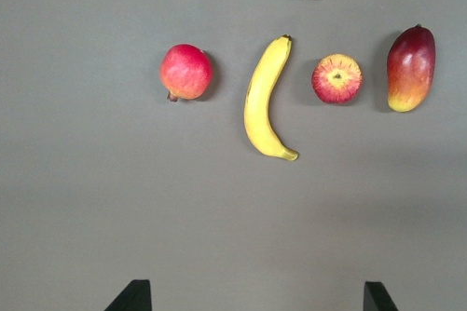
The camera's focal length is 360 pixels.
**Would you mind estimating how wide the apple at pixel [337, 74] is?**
71 millimetres.

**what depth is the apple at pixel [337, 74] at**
507 millimetres.

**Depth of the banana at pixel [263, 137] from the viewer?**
561 millimetres.

